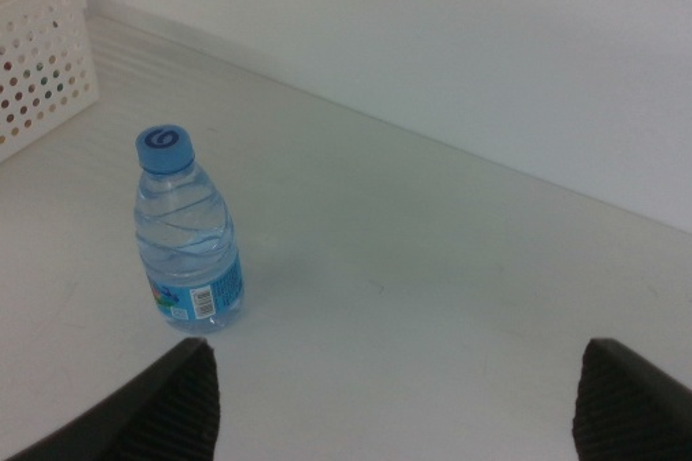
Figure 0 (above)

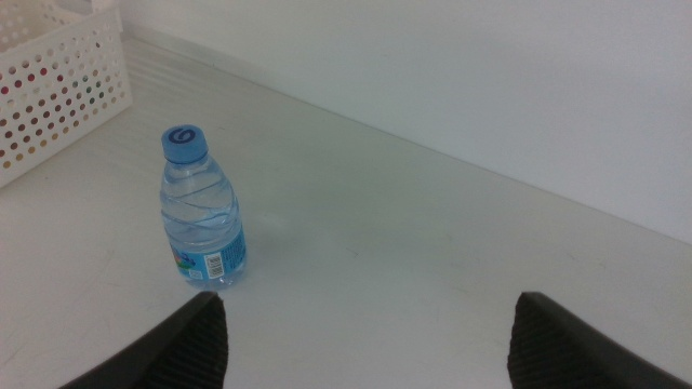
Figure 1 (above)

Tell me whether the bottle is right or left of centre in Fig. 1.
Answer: Left
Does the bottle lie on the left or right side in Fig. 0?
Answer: Left
